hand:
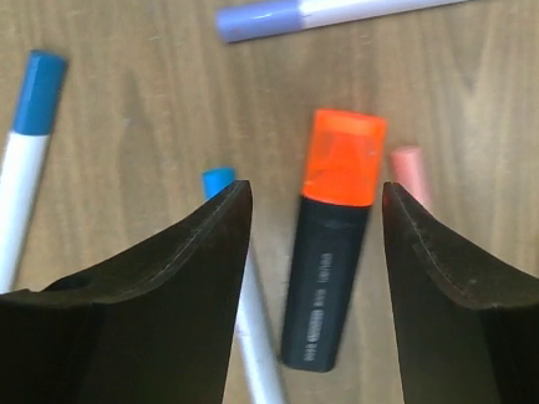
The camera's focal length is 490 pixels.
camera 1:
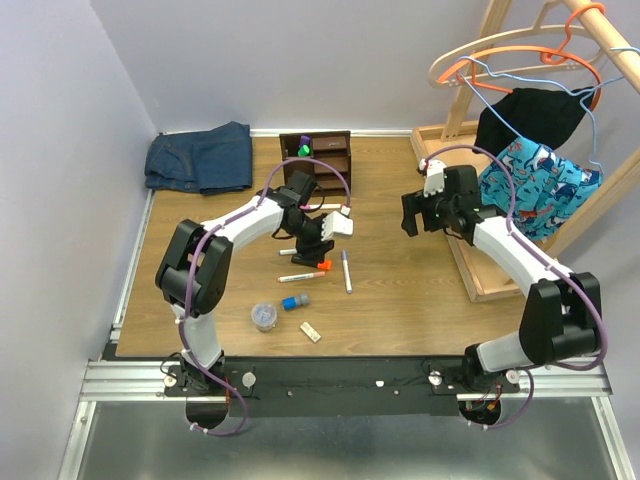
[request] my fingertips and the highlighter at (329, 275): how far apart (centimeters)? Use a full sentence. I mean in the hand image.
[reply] The straight-line distance between the gripper tips and the highlighter at (329, 275) is 4.9 cm.
